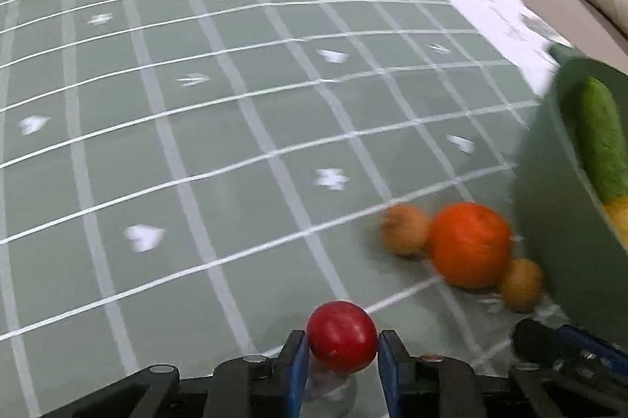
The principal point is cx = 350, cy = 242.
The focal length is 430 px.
- Tell me the coordinates of the small brown nut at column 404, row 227 in the camera's frame of reference, where the axes are x right, y up, z backward, in cm.
= [2.7, 0.6, -20.1]
